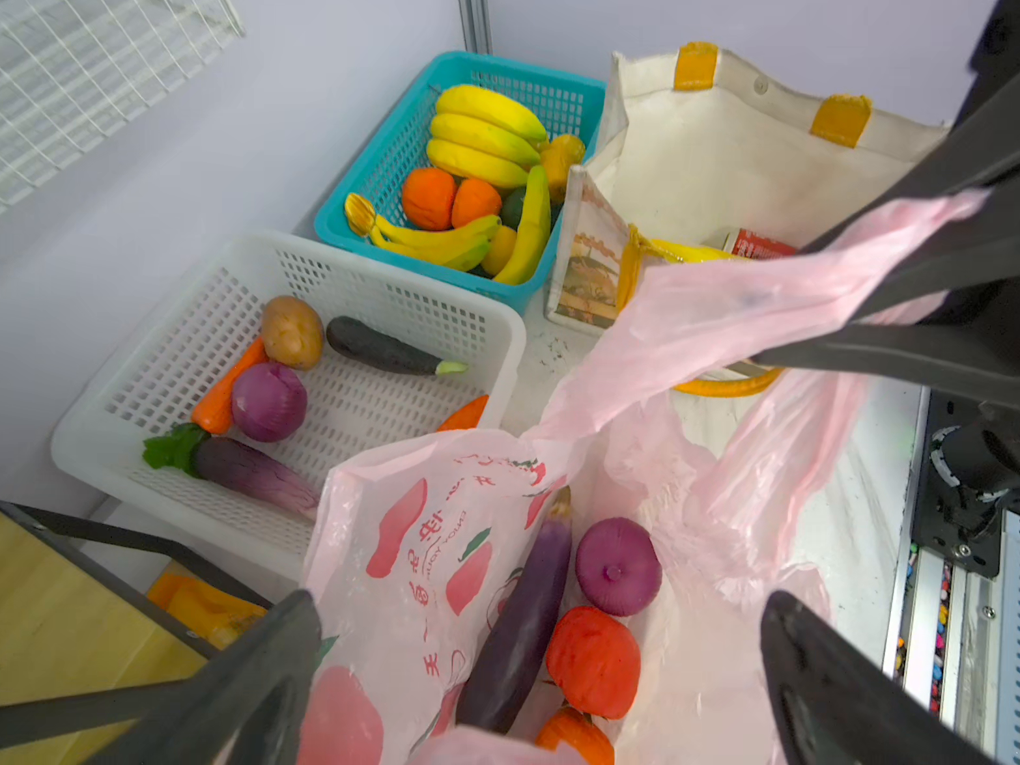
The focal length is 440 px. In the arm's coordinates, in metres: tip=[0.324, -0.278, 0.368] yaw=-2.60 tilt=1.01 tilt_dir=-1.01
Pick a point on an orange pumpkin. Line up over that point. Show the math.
Orange pumpkin: pixel (574, 737)
Spot straight below the gripper: (555, 644)
Gap right in the image: about 0.013 m
Gap up in the image: about -0.054 m
Image right, in the arm's axes = (cos(yaw), sin(yaw)) = (cos(-2.60), sin(-2.60)) = (-0.857, -0.516)
Image up, in the arm's axes = (-sin(yaw), cos(yaw)) = (0.516, -0.857)
Move = gap right * image right + gap up * image up = 0.013 * (-0.857, -0.516) + (-0.054) * (0.516, -0.857) = (-0.039, 0.040) m
New position = tip + move = (0.324, -0.278) + (-0.039, 0.040) = (0.285, -0.238) m
Length of the move = sqrt((-0.039)^2 + 0.040^2) = 0.056 m
Lined up before moving (within 0.02 m)? 0.056 >= 0.02, so no
